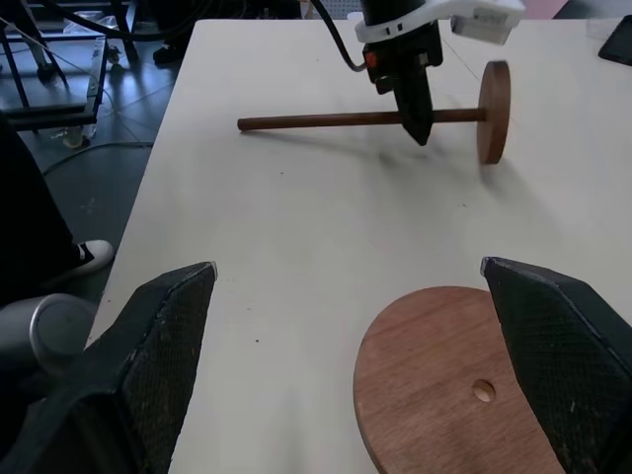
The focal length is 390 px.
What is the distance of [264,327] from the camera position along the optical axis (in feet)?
0.783

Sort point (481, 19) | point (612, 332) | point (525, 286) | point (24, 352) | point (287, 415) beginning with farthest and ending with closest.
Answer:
point (24, 352) > point (481, 19) > point (287, 415) > point (525, 286) > point (612, 332)

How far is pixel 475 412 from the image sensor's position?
0.199 m

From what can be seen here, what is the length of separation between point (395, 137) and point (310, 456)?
0.296 meters

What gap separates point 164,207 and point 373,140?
204mm

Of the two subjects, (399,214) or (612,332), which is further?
(399,214)

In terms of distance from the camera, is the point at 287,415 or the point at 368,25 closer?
the point at 287,415

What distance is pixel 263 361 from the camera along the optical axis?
0.224 metres

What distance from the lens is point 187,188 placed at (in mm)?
326

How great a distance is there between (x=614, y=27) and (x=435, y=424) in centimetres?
75.1

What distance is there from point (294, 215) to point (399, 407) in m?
0.160

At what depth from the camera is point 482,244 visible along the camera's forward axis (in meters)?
0.294

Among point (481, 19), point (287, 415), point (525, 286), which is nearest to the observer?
point (525, 286)

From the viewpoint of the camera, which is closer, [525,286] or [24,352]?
[525,286]

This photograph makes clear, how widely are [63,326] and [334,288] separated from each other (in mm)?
272

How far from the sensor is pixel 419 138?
1.052 feet

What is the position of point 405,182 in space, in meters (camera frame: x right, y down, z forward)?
(0.083, -0.048, 0.340)

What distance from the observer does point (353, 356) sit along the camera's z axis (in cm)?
22.8

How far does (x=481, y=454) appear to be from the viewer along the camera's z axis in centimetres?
18.5

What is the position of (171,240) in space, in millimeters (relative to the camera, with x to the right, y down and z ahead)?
(-102, 3, 286)

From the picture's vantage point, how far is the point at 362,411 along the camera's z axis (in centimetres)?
19.9

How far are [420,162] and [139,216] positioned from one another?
247 mm

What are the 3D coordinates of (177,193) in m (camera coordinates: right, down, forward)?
(-0.110, -0.036, 0.322)
